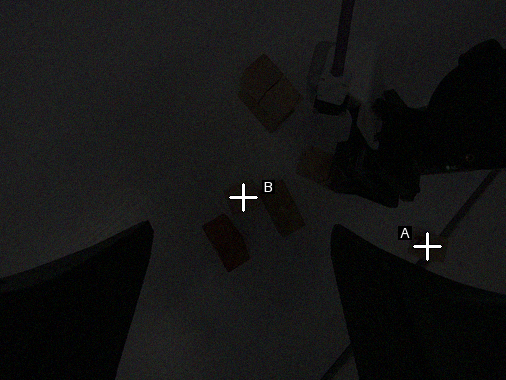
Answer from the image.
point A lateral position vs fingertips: right 22.2 cm
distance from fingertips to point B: 17.7 cm
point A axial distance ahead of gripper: 11.1 cm
